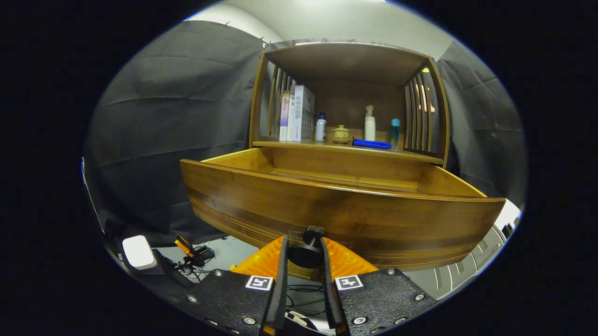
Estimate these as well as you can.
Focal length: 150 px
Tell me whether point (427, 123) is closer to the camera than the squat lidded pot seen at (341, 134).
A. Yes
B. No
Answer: A. Yes
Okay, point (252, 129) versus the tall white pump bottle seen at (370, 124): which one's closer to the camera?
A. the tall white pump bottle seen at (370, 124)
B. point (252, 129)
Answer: B. point (252, 129)
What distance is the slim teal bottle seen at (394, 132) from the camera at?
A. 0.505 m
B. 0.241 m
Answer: A. 0.505 m
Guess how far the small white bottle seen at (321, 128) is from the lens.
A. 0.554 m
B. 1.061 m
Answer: A. 0.554 m
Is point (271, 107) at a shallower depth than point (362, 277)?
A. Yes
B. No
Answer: B. No
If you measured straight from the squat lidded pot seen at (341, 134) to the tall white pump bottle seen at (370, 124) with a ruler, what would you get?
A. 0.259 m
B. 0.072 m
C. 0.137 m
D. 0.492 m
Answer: C. 0.137 m
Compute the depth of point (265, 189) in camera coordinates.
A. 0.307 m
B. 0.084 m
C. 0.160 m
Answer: C. 0.160 m
